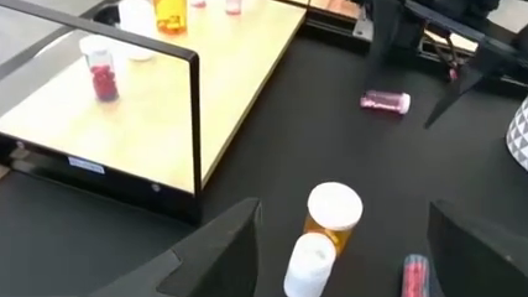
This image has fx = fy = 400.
At what distance from the camera does the white cap at pixel (335, 206) appear? Give it in millimetres. Answer in a sentence. -> That's 331 mm.
Exceeds 60 mm in width: the white cap at pixel (335, 206)? (yes/no) -> no
